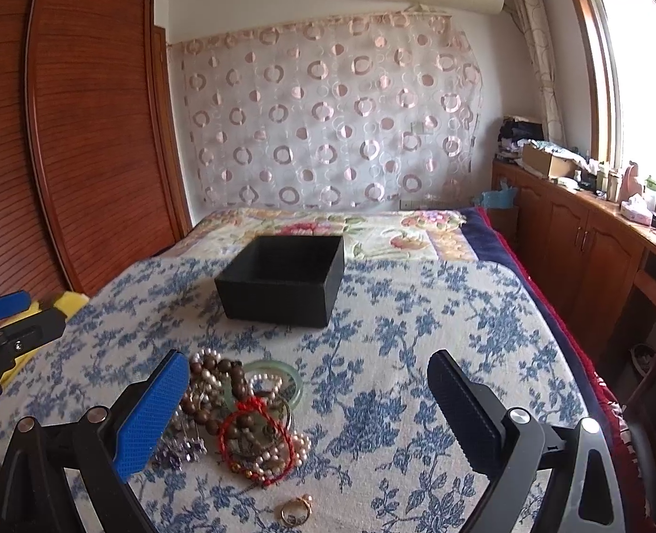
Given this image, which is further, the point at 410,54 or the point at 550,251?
the point at 410,54

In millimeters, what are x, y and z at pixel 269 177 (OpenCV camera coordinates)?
(-449, -691, 2174)

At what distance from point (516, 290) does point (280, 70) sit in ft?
6.97

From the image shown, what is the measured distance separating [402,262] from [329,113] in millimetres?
1839

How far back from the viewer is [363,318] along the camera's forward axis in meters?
0.33

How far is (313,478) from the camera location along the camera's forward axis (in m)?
0.17

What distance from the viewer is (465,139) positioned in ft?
6.07

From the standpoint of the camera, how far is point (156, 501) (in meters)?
0.14

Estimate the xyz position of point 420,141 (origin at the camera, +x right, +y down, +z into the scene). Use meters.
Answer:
(0.678, -0.907, 1.921)

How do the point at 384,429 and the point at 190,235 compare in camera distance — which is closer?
the point at 384,429

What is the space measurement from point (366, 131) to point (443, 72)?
0.76 meters

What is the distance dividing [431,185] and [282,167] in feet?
3.71

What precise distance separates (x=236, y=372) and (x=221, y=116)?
88.86 inches

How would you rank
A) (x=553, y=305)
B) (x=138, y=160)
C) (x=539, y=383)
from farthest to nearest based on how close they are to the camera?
(x=553, y=305) > (x=138, y=160) > (x=539, y=383)

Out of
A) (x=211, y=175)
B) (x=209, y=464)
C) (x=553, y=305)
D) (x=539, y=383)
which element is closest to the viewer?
(x=209, y=464)

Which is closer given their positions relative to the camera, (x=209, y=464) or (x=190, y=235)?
(x=209, y=464)

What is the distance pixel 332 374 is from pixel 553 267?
158.0 cm

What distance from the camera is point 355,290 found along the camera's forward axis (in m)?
0.38

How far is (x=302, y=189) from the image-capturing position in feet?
7.21

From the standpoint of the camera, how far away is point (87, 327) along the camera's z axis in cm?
32.4

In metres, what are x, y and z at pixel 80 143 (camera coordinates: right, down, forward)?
(-0.877, -0.453, 0.702)

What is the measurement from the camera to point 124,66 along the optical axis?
0.82 metres

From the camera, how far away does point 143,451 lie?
61 millimetres
